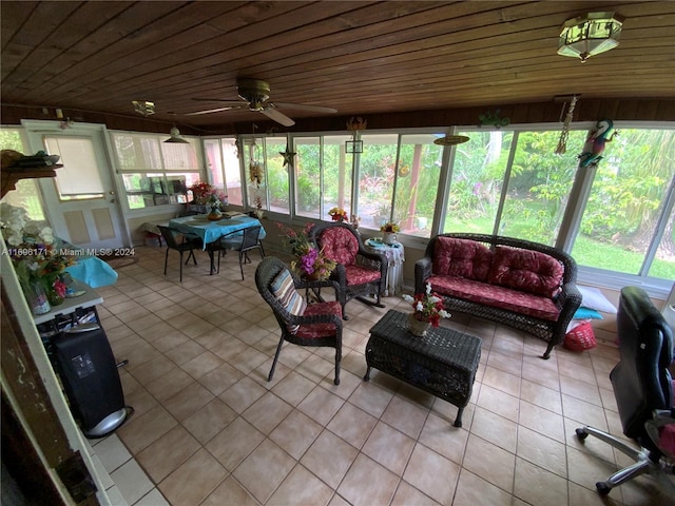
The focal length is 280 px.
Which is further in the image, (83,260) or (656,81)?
(83,260)

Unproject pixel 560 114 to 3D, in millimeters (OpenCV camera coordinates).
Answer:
(2155, -1340, 2670)

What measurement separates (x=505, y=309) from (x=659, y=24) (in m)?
2.15

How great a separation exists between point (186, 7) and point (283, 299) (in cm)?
167

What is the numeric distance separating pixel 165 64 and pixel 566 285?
3740 millimetres

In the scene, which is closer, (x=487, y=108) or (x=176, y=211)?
(x=487, y=108)

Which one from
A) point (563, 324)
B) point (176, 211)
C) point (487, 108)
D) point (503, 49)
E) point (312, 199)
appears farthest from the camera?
point (176, 211)

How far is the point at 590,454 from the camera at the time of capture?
5.63 feet

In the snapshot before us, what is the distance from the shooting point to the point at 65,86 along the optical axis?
2.62 m

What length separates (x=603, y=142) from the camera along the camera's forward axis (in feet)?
8.30

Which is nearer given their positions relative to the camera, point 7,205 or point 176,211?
point 7,205

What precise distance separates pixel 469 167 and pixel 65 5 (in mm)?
3461

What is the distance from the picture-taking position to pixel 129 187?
5.04 m

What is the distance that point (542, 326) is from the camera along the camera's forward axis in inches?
101

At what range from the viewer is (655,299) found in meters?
2.62

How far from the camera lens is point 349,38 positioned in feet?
4.40

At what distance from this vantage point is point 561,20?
1120mm

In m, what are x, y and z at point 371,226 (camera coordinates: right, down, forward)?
(0.52, -0.41, 4.18)

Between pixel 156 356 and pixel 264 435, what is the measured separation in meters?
1.33

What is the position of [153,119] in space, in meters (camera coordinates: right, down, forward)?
(-3.33, -2.41, 4.99)

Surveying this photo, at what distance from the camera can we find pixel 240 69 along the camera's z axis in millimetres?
1872

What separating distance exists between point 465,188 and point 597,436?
2.55m

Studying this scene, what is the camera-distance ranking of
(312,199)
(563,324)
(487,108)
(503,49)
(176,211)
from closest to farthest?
1. (503,49)
2. (563,324)
3. (487,108)
4. (312,199)
5. (176,211)
